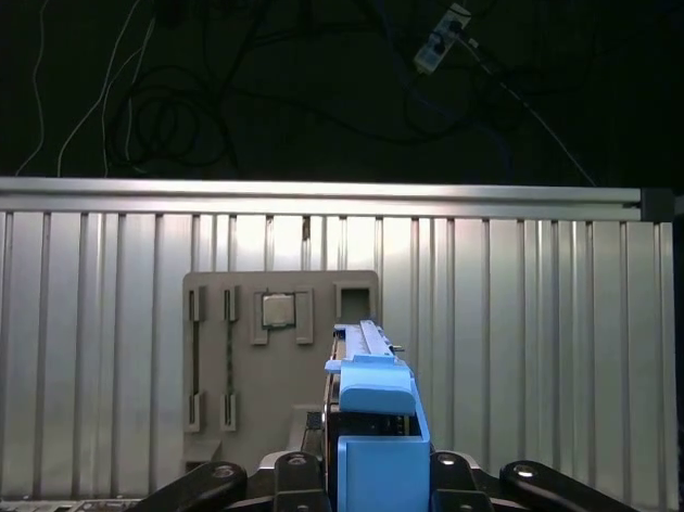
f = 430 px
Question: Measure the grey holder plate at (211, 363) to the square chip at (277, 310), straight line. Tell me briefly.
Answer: Best guess: 9.0 cm.

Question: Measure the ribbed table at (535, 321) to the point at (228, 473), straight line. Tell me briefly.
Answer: Best guess: 44.5 cm.

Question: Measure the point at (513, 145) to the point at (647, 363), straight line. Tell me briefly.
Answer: Best guess: 98.3 cm.

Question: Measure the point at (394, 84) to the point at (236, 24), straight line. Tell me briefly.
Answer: Best guess: 51.6 cm.

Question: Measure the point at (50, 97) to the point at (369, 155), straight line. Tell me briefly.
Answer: Best guess: 98.3 cm.

